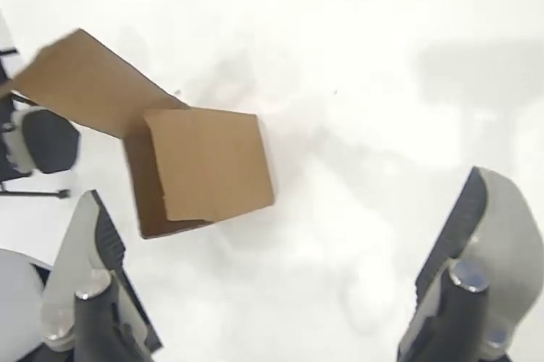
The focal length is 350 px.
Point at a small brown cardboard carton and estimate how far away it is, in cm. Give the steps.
Pixel: (199, 166)
Edges: (51, 44), (241, 214)
Apparent span = √((241 − 51)² + (214 − 44)²) = 255 px
Actual span ≈ 15.5 cm
Depth = focal length × actual span / apparent span = 350 × 15.5 / 255 = 21.3 cm
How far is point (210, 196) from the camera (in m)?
0.226
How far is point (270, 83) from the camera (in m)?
0.283
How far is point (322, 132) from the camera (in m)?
0.263
